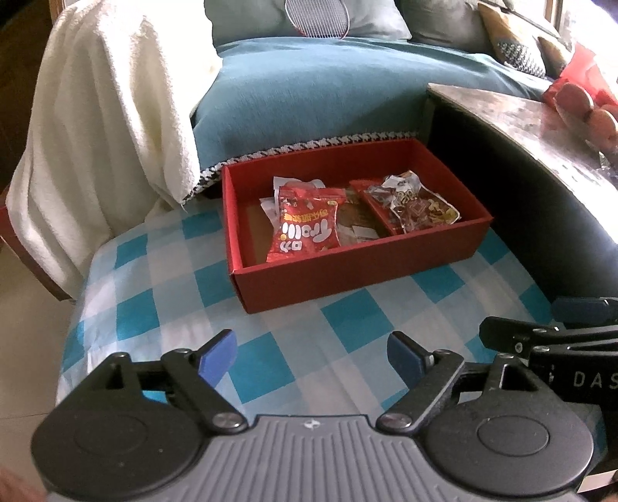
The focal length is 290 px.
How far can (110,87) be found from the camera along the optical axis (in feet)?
0.683

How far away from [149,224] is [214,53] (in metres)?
0.403

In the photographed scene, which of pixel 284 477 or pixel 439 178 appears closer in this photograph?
pixel 284 477

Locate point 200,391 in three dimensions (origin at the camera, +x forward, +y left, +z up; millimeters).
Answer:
(72, 31, -35)

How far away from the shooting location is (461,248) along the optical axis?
0.307 meters

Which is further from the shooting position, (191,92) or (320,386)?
(191,92)

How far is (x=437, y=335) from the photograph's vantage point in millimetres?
274

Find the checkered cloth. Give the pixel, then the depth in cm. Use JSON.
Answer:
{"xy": [270, 348], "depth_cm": 26.8}

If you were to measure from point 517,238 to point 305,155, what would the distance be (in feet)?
1.037

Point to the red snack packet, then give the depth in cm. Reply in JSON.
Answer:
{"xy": [305, 226], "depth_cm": 30.3}

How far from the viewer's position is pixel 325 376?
25.1 centimetres

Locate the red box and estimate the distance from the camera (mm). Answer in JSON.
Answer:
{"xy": [348, 270], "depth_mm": 277}

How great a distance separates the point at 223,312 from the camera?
291mm

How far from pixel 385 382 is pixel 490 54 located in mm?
1449

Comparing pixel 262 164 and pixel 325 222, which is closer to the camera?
pixel 325 222

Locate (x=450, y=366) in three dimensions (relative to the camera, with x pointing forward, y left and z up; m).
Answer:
(0.084, -0.047, -0.033)

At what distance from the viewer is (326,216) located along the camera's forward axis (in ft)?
0.985

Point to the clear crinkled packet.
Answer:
(415, 207)

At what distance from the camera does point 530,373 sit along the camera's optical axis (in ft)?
0.235

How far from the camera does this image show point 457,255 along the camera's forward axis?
318 mm

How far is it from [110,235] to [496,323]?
0.497 meters
